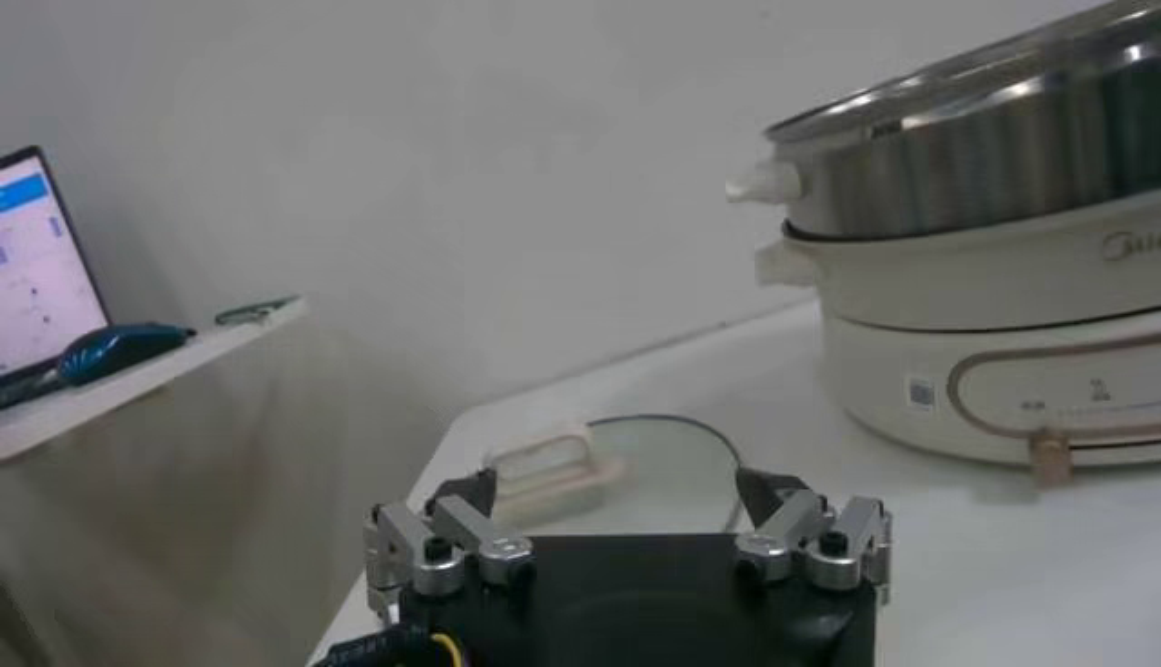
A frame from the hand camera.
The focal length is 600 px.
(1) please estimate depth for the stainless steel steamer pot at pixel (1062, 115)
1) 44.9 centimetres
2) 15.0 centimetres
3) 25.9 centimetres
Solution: 3)
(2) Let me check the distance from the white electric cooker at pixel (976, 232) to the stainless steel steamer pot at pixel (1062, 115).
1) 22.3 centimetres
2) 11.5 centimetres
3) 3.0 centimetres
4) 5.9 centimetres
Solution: 4)
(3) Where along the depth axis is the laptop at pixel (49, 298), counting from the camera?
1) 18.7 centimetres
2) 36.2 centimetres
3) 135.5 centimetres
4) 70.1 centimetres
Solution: 4)
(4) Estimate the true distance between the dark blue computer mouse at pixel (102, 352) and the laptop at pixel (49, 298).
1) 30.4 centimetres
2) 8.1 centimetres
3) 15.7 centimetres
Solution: 1)
